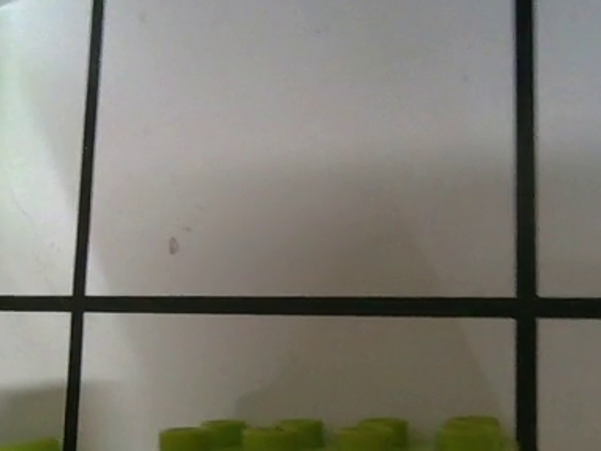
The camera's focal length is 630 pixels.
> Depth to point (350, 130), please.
13.4 centimetres
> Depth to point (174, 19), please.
15.3 centimetres
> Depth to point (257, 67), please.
14.4 centimetres
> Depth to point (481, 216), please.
12.2 centimetres
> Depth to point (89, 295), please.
14.6 centimetres
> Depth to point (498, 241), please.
12.0 centimetres
